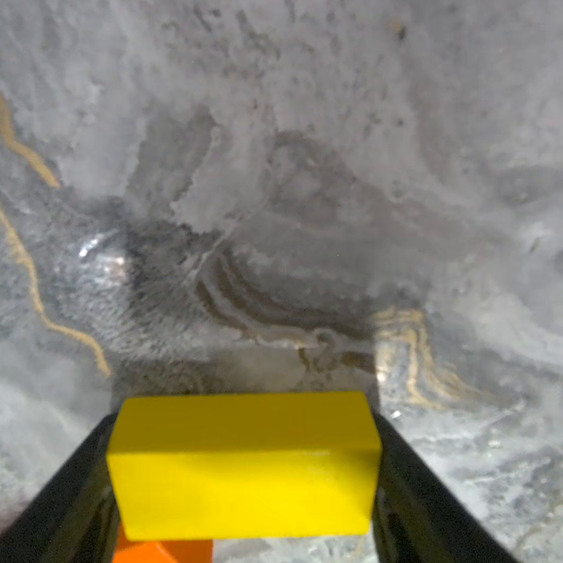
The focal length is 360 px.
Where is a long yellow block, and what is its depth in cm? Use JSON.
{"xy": [245, 466], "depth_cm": 7.9}
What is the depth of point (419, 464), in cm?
7.4
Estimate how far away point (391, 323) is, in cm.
8.3
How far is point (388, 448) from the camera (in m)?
0.079
